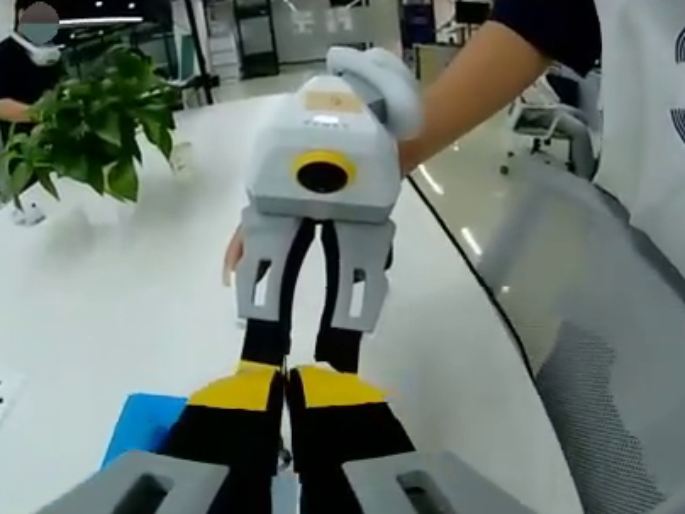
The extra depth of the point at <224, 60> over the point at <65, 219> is 4377mm.
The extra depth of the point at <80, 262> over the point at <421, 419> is 206mm.
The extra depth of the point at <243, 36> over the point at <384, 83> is 4719mm.
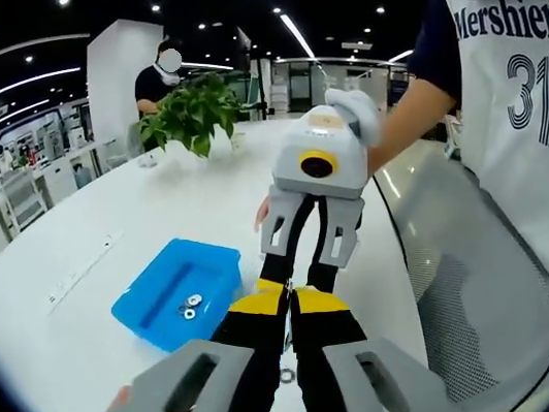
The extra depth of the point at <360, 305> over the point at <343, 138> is 114mm.
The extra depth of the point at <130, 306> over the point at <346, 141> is 80mm.
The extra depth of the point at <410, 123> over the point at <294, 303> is 126mm.
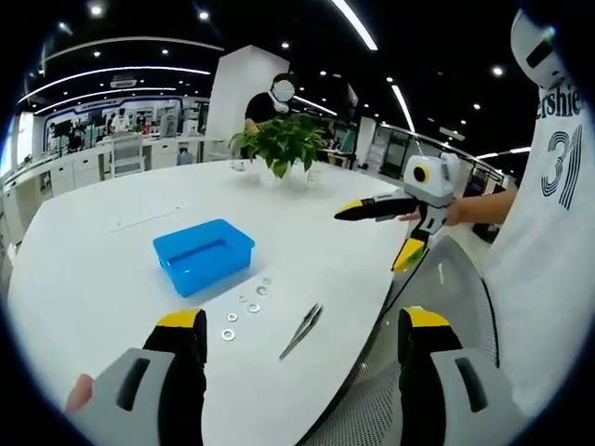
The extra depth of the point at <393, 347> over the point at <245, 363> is 53mm.
